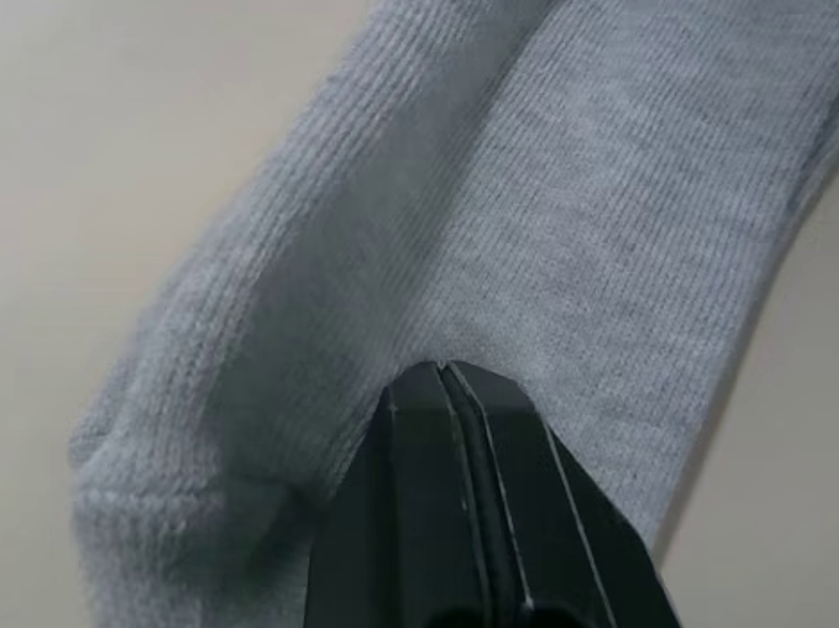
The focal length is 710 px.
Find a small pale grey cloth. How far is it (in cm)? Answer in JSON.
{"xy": [553, 172], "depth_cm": 9.8}
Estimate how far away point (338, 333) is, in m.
0.088
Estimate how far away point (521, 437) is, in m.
0.070
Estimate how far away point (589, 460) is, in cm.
8.6
